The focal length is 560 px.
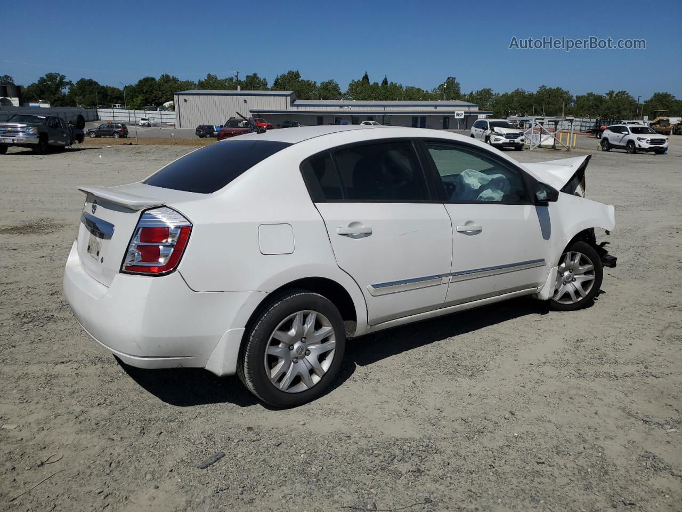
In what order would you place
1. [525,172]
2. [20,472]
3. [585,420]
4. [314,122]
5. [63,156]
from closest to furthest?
1. [20,472]
2. [585,420]
3. [525,172]
4. [63,156]
5. [314,122]

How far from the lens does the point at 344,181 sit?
3.69 meters

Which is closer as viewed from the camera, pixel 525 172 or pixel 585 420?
pixel 585 420

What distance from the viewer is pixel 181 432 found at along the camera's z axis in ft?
10.5

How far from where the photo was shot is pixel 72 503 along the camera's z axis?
2580mm

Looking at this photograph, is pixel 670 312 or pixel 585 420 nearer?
pixel 585 420

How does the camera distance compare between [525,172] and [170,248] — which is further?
[525,172]

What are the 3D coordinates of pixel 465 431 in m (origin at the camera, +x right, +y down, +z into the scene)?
(0.72, 1.01, 3.25)

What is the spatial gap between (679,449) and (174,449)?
9.02ft

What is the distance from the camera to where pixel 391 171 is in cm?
396

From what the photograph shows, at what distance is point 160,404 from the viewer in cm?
351

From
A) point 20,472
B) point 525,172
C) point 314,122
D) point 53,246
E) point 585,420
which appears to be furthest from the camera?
point 314,122

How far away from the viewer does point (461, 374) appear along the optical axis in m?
4.00

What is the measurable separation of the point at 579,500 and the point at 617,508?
16 cm

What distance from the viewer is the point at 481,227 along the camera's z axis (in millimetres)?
4250

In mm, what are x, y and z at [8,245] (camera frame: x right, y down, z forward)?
(-4436, -139, 7488)

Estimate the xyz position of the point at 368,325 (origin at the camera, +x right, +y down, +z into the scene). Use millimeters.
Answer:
(190, 472, 3811)

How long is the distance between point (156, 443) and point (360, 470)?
1129mm

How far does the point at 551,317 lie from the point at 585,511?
2.81 metres

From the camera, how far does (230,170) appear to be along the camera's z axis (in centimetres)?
354

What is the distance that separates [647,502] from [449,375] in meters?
1.53

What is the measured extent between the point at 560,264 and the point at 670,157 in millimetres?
30031

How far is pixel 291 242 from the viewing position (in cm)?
330
